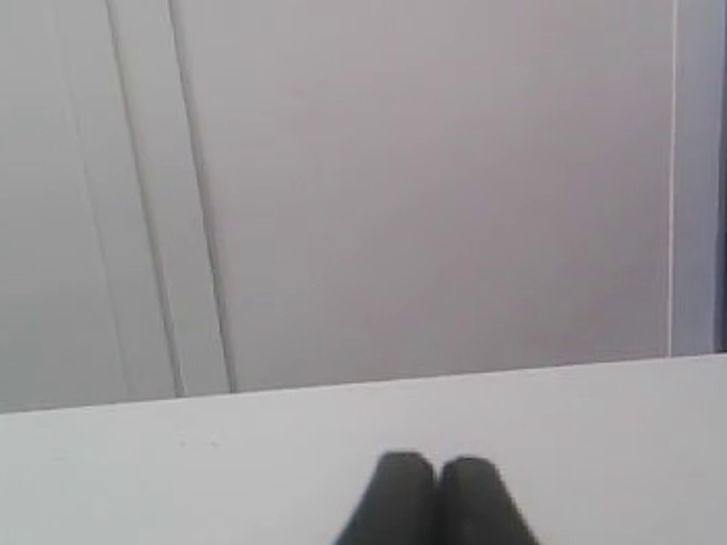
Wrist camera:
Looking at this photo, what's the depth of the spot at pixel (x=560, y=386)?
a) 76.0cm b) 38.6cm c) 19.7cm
a
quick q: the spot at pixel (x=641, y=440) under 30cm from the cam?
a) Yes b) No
b
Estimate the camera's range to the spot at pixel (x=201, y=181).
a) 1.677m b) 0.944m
b
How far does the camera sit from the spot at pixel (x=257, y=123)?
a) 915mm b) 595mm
a
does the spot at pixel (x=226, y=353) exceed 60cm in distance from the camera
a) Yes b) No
a
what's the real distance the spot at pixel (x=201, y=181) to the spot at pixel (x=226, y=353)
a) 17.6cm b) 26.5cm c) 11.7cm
a
